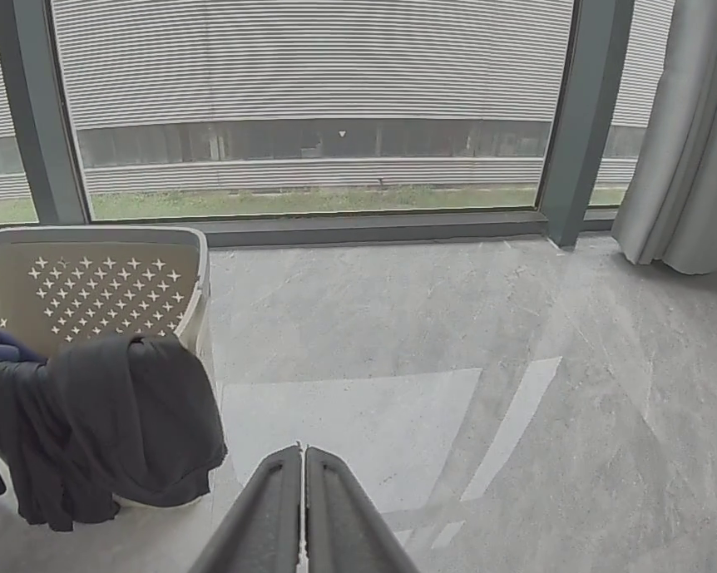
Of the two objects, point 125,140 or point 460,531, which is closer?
point 460,531

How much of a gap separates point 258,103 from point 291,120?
100 millimetres

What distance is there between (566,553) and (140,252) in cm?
77.6

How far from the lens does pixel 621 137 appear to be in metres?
1.23

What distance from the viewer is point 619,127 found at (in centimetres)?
120.9

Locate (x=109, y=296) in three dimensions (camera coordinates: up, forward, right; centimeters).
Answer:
(-2.5, 61.7, -39.0)

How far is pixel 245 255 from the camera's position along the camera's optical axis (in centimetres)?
116.0

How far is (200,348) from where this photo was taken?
49.7cm

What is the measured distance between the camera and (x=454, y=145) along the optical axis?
48.24 inches

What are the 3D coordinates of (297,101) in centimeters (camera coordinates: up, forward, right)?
(48.5, 106.0, -15.3)

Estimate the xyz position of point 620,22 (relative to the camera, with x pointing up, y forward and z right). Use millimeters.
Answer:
(645, 915, 703)

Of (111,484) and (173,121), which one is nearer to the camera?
(111,484)

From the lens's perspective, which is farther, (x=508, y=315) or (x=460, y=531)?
(x=508, y=315)

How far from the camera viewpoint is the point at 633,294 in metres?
1.13

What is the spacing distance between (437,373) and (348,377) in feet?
0.58

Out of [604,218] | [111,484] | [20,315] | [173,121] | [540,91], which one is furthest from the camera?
[604,218]

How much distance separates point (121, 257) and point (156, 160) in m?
0.62

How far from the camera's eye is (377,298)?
106.1cm

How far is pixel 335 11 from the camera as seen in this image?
938mm

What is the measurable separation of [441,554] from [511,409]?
31.6cm

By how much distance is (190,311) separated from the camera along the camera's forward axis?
0.43m

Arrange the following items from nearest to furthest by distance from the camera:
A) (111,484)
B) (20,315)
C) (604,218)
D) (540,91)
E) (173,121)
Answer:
(111,484)
(20,315)
(173,121)
(540,91)
(604,218)

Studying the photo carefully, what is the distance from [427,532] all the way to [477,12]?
116.4cm
